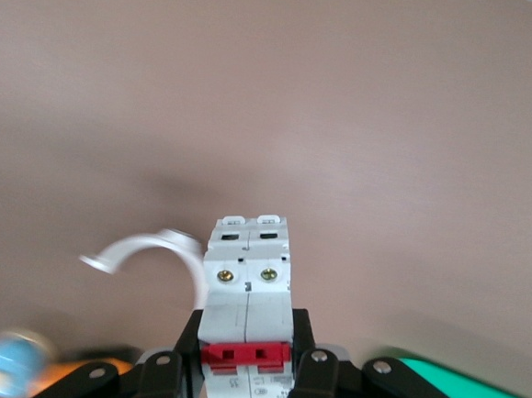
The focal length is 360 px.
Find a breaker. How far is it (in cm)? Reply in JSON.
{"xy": [245, 334], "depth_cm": 13.2}
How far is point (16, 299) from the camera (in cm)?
38.5
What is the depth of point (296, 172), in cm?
37.2
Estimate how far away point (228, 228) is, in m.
0.173
